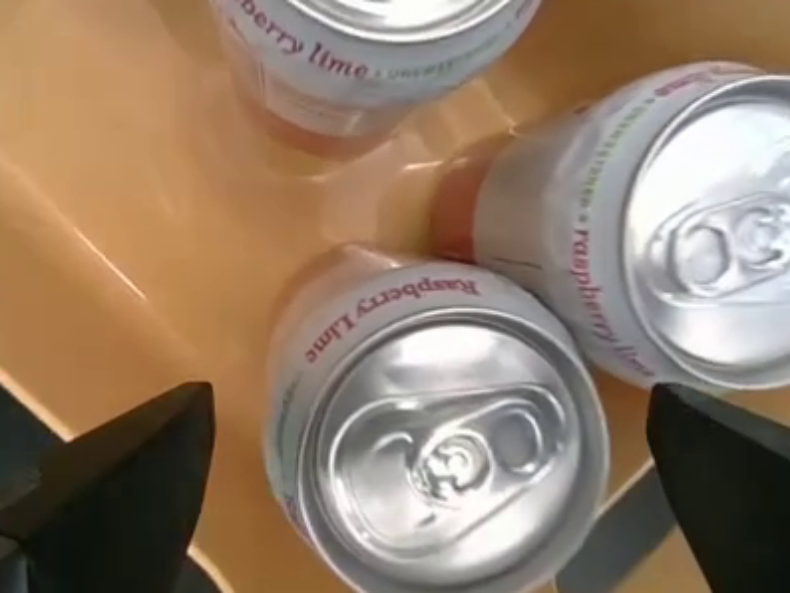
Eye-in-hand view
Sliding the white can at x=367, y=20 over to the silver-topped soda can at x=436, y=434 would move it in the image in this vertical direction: down.
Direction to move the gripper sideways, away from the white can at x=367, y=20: right.
